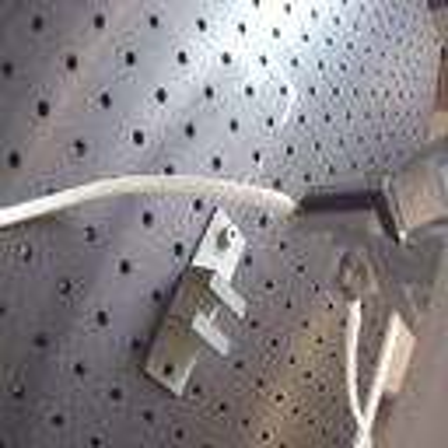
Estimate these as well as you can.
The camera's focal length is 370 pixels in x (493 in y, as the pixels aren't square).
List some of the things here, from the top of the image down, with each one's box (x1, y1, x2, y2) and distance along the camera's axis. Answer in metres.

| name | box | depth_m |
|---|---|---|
| silver metal bracket | [144, 210, 245, 396] | 0.210 |
| white rope | [350, 312, 399, 448] | 0.395 |

